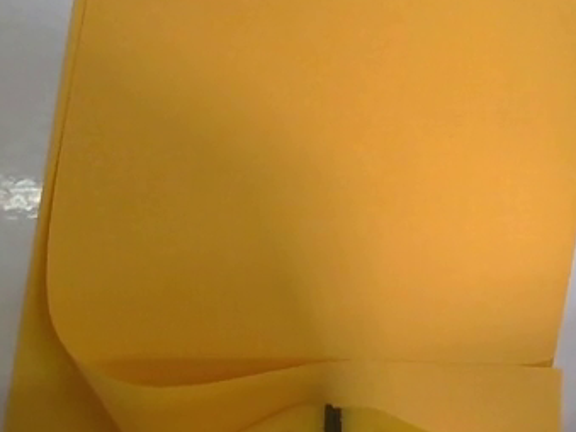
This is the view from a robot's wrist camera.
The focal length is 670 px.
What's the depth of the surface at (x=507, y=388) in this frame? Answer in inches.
Around 4.7in
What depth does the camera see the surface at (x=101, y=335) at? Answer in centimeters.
Around 7.7cm
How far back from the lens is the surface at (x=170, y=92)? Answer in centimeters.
Around 7.7cm
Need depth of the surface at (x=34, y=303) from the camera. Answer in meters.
Around 0.072m
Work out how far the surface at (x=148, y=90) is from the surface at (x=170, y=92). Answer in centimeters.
Around 0.3cm
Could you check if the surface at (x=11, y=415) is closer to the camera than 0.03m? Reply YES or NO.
NO
